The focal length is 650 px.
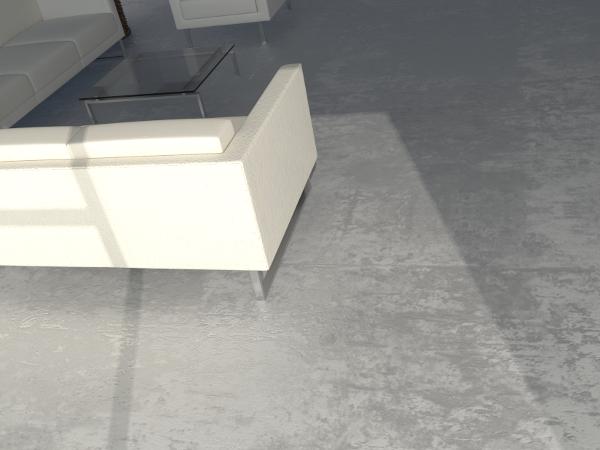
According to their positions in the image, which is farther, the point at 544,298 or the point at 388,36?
the point at 388,36

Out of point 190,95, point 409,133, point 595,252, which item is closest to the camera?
point 595,252

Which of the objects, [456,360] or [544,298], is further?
[544,298]

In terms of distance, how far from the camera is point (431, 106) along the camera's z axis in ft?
11.3

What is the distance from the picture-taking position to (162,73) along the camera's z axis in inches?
158

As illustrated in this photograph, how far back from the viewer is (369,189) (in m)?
2.86

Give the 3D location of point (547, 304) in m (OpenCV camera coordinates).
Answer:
(0.80, 0.26, 2.10)

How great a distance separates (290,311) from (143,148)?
2.47 feet

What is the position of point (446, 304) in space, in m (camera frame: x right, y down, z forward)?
(0.50, 0.27, 2.18)

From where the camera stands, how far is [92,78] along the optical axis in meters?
4.79

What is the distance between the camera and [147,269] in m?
2.65

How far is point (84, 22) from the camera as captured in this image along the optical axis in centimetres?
465

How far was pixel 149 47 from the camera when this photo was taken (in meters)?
5.17

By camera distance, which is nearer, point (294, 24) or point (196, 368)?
point (196, 368)

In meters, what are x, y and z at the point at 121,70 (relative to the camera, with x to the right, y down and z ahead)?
(-1.16, -1.00, 4.21)

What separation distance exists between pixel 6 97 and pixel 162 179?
2.16 m

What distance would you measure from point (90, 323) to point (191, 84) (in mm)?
1823

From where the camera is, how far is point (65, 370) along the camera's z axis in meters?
2.23

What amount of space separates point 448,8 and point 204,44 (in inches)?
72.8

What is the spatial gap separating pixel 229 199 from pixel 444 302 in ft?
2.63

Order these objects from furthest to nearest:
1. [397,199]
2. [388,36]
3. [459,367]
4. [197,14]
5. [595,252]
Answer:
1. [197,14]
2. [388,36]
3. [397,199]
4. [595,252]
5. [459,367]

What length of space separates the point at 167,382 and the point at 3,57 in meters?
3.10

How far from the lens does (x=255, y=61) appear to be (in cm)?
448
